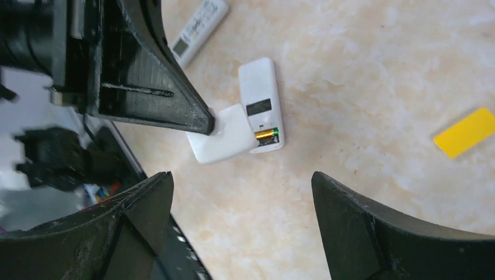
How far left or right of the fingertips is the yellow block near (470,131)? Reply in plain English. From here, 22.1 centimetres right.
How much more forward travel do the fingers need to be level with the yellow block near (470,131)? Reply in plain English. The yellow block near (470,131) is 8.3 centimetres ahead.
